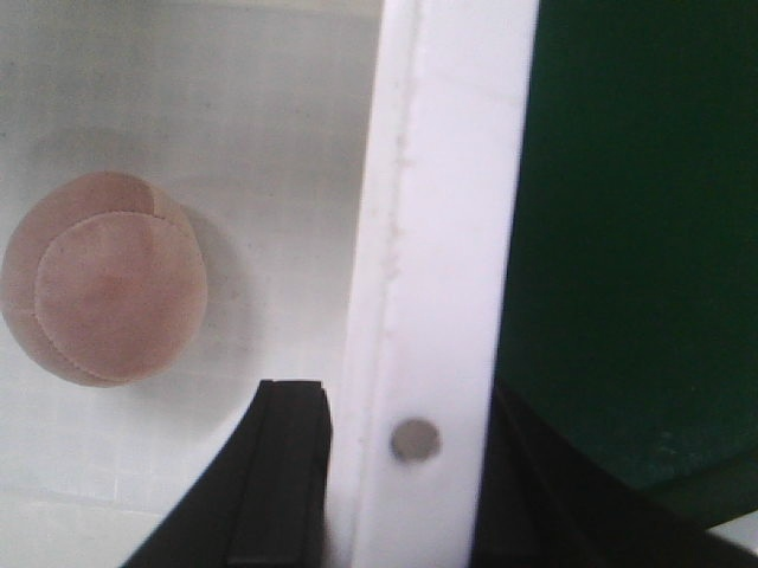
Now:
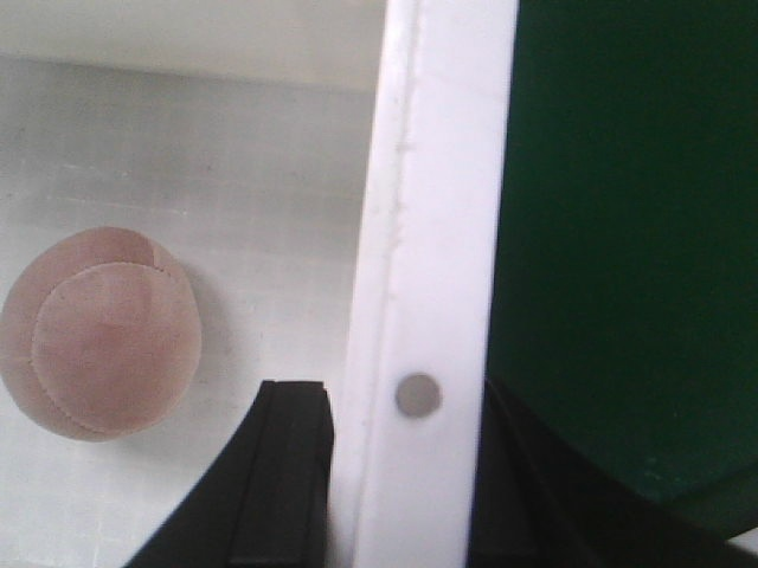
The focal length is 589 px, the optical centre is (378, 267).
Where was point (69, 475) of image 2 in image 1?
[85, 414]
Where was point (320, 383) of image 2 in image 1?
[318, 383]
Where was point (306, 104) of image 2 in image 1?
[309, 34]
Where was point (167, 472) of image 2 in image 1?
[180, 413]
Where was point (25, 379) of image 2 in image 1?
[31, 331]
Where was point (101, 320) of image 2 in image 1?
[102, 272]
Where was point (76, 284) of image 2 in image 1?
[75, 235]
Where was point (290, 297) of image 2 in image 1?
[297, 242]
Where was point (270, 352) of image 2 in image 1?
[278, 297]
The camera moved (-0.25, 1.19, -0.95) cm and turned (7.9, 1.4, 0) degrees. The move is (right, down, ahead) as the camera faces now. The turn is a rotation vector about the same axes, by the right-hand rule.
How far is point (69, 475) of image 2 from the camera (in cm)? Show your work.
Match in image 1: (85, 414)
Lens distortion: small
Without the rotation = (85, 414) rotated by (-7.9, -1.4, 0) degrees = (53, 507)
Disparity in y = 507 - 475 = 32 px
Pixels from centre = 507 - 267 = 240 px
Depth = (focal length × move down - pixels from centre × move ahead) / disparity = (589 × 1.19 - 240 × (-0.95)) / 32 = (700.91 - (-228)) / 32 = 928.91 / 32 = 29.0 cm
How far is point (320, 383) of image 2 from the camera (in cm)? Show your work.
Match in image 1: (318, 383)
Lens distortion: small
Without the rotation = (318, 383) rotated by (-7.9, -1.4, 0) degrees = (301, 471)
Disparity in y = 471 - 383 = 88 px
Pixels from centre = 471 - 267 = 204 px
Depth = (focal length × move down - pixels from centre × move ahead) / disparity = (589 × 1.19 - 204 × (-0.95)) / 88 = (700.91 - (-193.8)) / 88 = 894.71 / 88 = 10.2 cm
